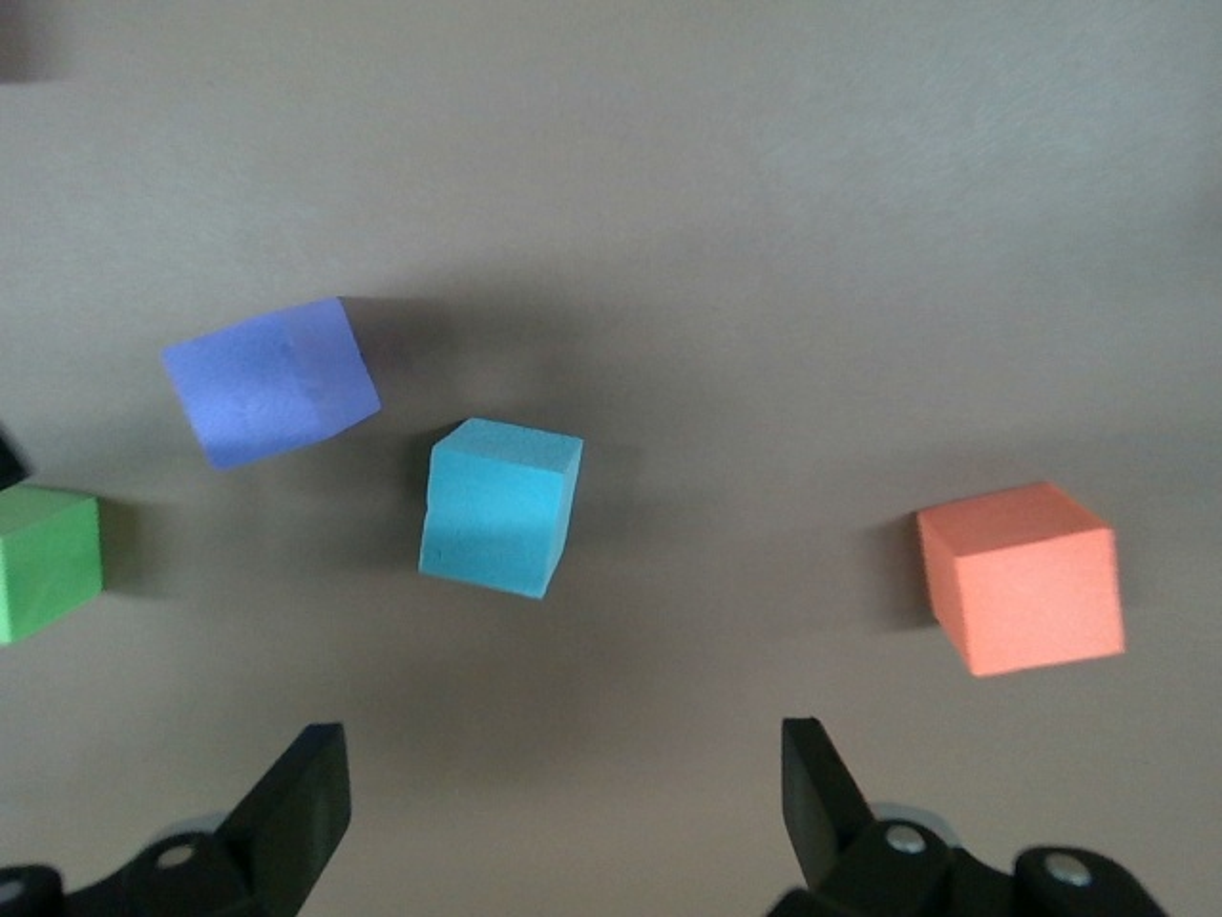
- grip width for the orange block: 8.1 centimeters.
